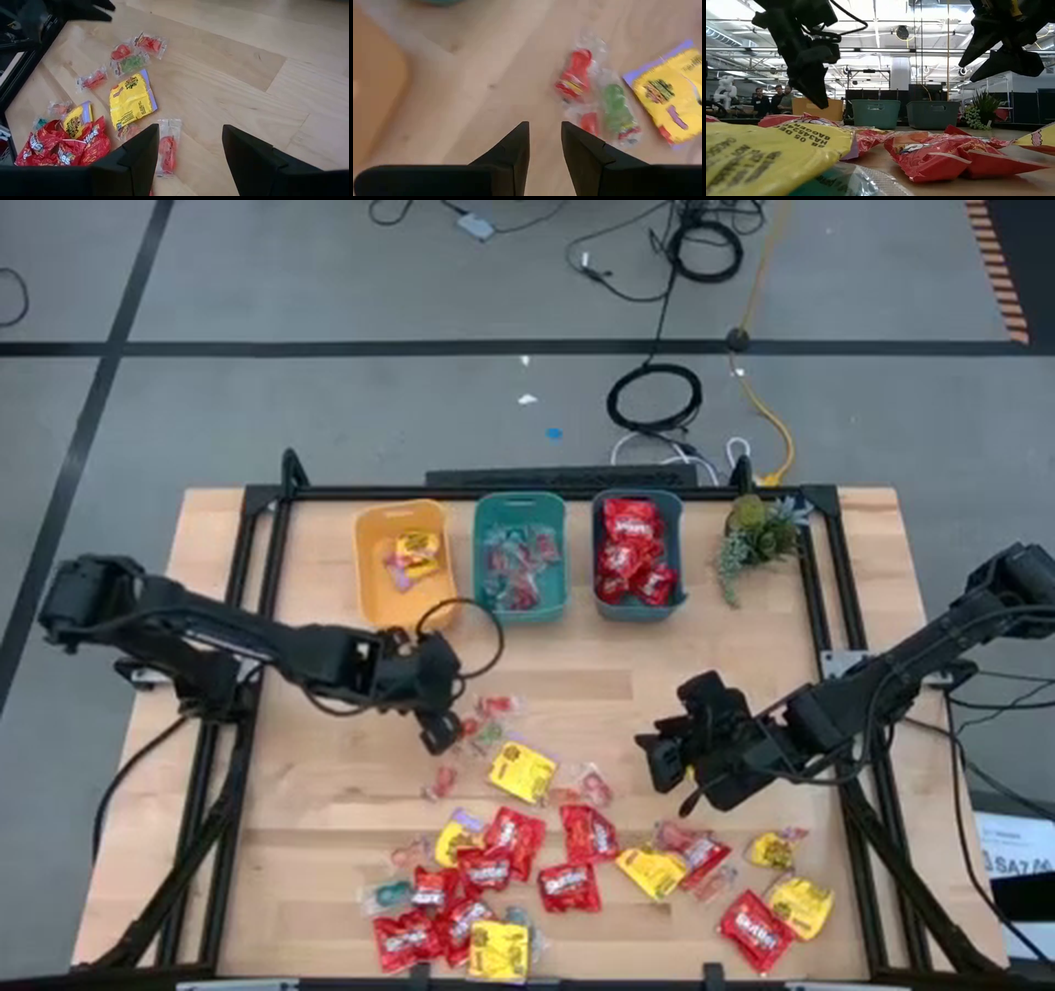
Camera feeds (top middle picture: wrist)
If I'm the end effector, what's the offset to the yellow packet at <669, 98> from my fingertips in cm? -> right by 11.7 centimeters; up by 0.2 centimeters; forward by 5.3 centimeters
